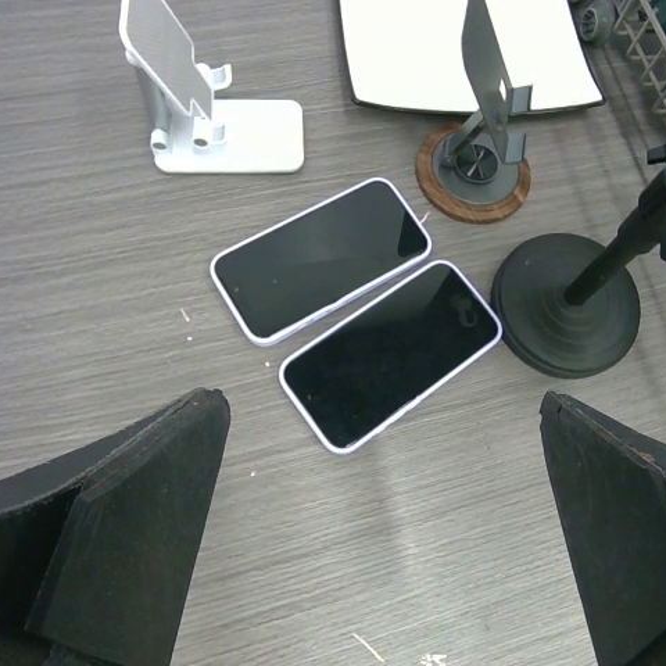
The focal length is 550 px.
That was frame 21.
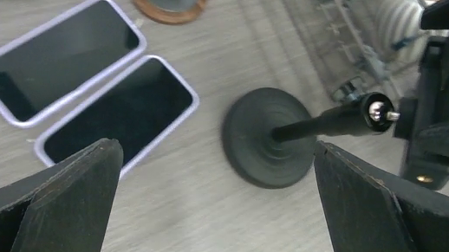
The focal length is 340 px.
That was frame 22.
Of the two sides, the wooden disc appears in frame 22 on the left.
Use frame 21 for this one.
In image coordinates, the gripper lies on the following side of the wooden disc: left.
